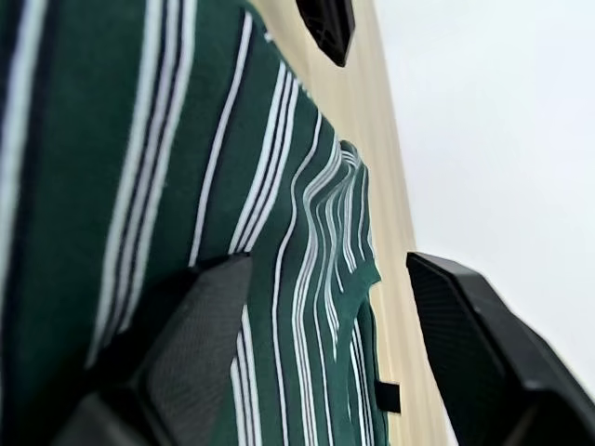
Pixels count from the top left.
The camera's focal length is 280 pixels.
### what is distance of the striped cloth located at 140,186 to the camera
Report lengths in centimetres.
Roughly 7.4 cm.

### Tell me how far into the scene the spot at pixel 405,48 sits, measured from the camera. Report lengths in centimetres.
Roughly 56.3 cm.

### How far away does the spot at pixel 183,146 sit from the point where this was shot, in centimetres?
Roughly 8.3 cm.

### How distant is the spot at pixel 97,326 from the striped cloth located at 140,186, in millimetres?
Roughly 36 mm.

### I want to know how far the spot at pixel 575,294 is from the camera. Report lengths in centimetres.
Roughly 43.0 cm.

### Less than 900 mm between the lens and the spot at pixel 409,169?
Yes.

